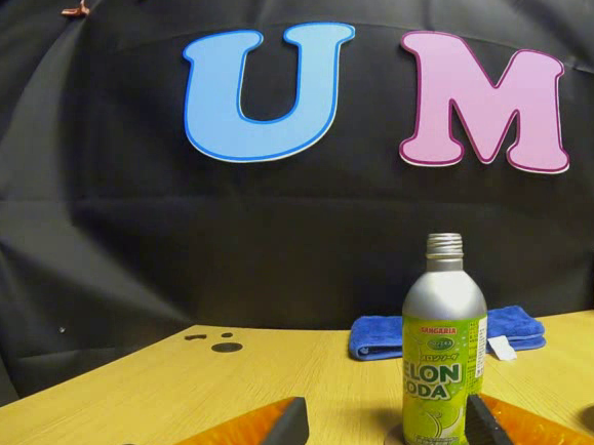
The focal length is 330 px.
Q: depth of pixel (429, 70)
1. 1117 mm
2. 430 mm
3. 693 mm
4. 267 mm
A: 2.
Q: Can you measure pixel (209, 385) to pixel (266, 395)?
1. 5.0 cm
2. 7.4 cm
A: 2.
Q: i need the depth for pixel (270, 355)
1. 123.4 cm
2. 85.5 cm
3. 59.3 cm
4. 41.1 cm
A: 4.
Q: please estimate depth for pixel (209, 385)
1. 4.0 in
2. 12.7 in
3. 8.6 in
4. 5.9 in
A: 2.
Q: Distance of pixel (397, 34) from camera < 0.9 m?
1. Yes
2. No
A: 1.
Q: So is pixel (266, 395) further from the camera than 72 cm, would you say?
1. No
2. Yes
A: 1.
